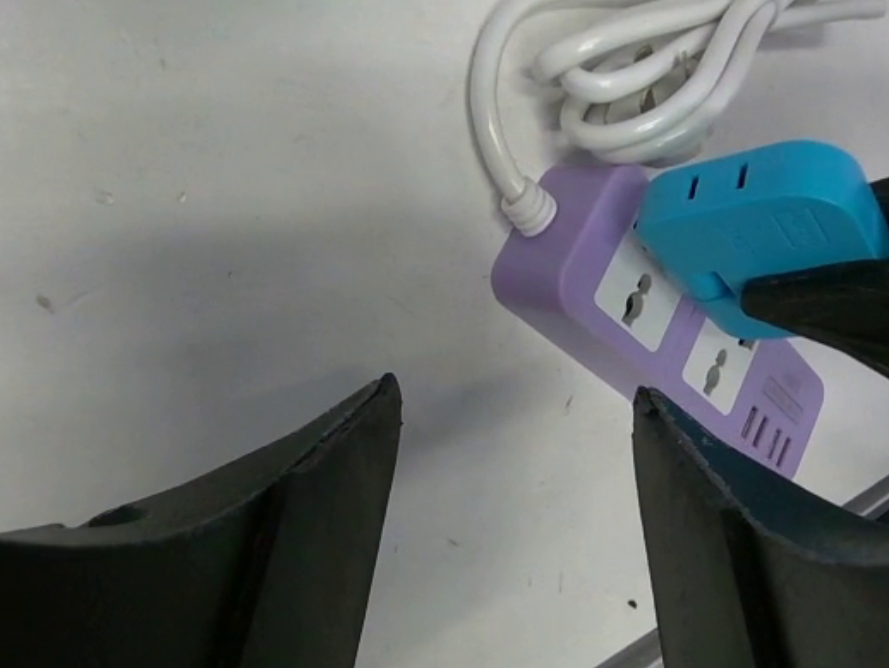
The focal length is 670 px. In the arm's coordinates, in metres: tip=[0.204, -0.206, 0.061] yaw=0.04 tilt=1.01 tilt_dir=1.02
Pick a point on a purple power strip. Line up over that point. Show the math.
Purple power strip: at (546, 277)
Where the gripper would land: (400, 367)
Offset right in the picture: about 0.030 m
Offset up in the picture: about 0.026 m
Picture right, in the arm's axes = (cos(yaw), sin(yaw)) = (cos(0.04), sin(0.04)) = (0.999, 0.040)
Picture up, in the arm's axes = (-sin(yaw), cos(yaw)) = (-0.040, 0.999)
Move = offset right * picture right + offset up * picture up = 0.030 * (0.999, 0.040) + 0.026 * (-0.040, 0.999) = (0.029, 0.027) m
Target = tip + move = (0.204, -0.206) + (0.029, 0.027) = (0.233, -0.179) m
Length of the move = sqrt(0.029^2 + 0.027^2) = 0.040 m
Lined up before moving (within 0.02 m)? 0.040 >= 0.02, so no
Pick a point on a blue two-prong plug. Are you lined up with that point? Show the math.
Blue two-prong plug: at (790, 205)
Where the gripper would land: (400, 367)
Offset right in the picture: about 0.047 m
Offset up in the picture: about 0.043 m
Picture right, in the arm's axes = (cos(yaw), sin(yaw)) = (cos(0.04), sin(0.04)) = (0.999, 0.040)
Picture up, in the arm's axes = (-sin(yaw), cos(yaw)) = (-0.040, 0.999)
Move = offset right * picture right + offset up * picture up = 0.047 * (0.999, 0.040) + 0.043 * (-0.040, 0.999) = (0.045, 0.045) m
Target = tip + move = (0.204, -0.206) + (0.045, 0.045) = (0.249, -0.161) m
Length of the move = sqrt(0.045^2 + 0.045^2) = 0.064 m
Lined up (within 0.02 m)? 0.064 >= 0.02, so no
